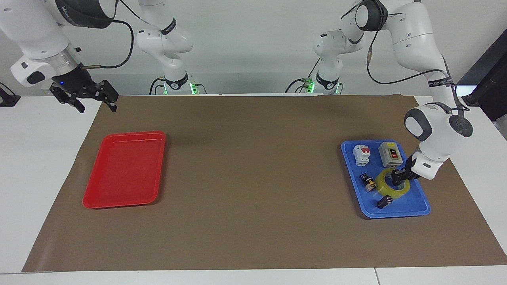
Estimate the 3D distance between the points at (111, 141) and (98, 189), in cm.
22.1
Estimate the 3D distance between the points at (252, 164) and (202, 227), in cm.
31.0
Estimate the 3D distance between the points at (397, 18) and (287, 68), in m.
1.151
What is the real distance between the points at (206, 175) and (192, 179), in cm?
5.6
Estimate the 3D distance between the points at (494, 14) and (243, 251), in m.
2.163
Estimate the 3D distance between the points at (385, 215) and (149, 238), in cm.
82.8
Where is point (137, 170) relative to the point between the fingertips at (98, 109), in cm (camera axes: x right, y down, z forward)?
-1.7, 20.6, 27.4
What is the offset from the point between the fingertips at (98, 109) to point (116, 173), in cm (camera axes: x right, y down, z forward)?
-9.7, 21.8, 26.6
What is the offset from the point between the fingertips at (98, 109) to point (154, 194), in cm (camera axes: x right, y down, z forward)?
8.4, 28.9, 19.3
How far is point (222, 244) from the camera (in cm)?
82.3
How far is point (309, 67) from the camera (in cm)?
184.9
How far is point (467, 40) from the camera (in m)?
1.744
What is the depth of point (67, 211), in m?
0.877
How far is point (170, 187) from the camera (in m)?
0.943
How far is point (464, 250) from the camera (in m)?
0.832
